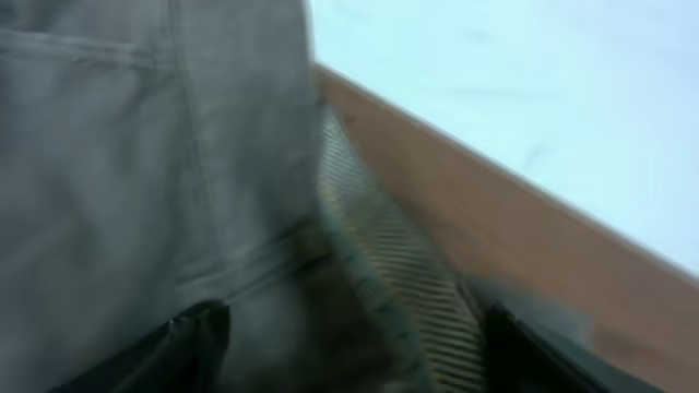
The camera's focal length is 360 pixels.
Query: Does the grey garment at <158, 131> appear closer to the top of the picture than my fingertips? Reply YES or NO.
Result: YES.
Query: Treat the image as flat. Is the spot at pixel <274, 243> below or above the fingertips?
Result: The spot at pixel <274, 243> appears above the fingertips in the image.
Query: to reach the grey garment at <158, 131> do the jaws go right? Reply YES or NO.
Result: NO
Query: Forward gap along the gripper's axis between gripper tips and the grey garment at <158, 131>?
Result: About 22 mm, forward only.
